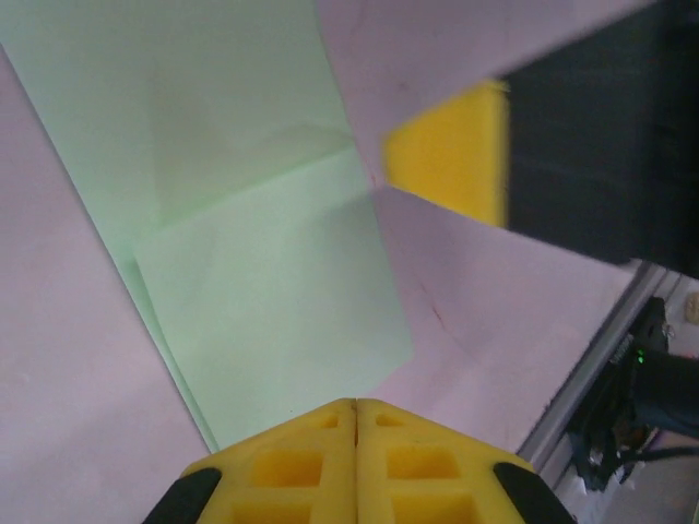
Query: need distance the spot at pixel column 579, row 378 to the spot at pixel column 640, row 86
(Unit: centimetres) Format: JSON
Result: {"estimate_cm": 28.2}
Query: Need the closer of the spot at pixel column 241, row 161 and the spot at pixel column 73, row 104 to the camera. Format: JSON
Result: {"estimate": "spot at pixel column 73, row 104"}
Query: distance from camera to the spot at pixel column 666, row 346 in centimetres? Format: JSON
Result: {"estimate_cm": 44.0}
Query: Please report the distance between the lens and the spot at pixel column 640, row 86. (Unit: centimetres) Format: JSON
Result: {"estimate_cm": 9.1}
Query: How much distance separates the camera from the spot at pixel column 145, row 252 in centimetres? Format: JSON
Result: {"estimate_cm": 12.5}
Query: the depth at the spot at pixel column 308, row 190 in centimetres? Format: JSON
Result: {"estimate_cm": 16.0}
